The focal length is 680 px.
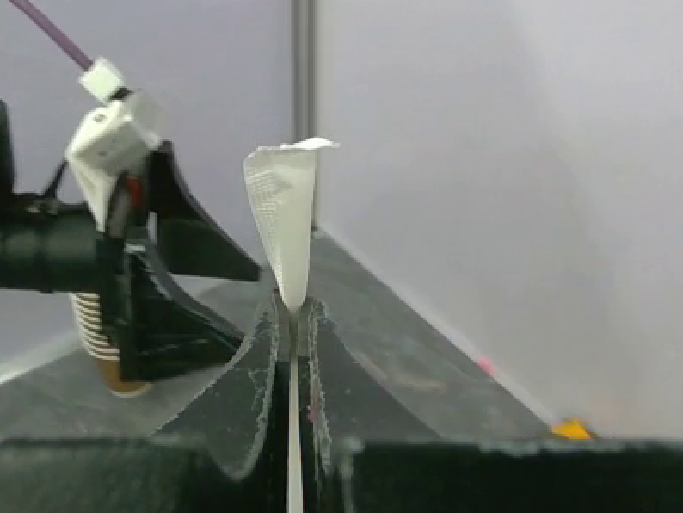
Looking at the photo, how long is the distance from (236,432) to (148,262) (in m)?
0.30

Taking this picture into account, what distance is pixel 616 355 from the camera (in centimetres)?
75.5

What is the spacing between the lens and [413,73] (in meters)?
0.84

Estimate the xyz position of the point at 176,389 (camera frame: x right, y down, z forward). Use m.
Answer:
(-0.218, 0.175, 0.886)

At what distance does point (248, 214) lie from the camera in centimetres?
110.4

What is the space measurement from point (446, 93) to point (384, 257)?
318 millimetres

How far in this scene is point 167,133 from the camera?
36.35 inches

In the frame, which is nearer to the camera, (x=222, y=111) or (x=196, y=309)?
(x=196, y=309)

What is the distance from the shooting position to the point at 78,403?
0.86 m

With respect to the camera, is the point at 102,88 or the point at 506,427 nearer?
the point at 102,88

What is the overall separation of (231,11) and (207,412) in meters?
0.88

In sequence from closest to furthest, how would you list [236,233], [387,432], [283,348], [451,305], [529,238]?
1. [387,432]
2. [283,348]
3. [529,238]
4. [451,305]
5. [236,233]

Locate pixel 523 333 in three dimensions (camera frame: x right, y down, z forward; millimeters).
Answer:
(228, 95, 864)

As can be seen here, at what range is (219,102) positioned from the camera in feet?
3.12

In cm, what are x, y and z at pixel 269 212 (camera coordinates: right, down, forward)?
(-1.4, -0.9, 13.3)

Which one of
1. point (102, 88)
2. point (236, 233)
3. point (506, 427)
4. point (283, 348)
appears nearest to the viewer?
point (283, 348)

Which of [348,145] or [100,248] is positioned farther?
[348,145]

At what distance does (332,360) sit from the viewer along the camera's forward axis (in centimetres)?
10.6

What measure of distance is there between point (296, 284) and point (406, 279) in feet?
2.93

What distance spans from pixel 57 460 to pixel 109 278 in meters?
0.38

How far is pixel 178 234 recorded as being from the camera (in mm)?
483

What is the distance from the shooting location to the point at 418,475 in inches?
1.33

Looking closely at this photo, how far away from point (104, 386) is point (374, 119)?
1.693ft
